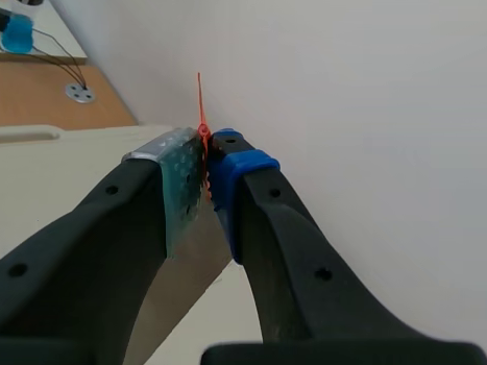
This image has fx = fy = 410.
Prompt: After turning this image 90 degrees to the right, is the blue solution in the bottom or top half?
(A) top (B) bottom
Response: A

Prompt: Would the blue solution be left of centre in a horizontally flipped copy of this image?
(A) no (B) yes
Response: A

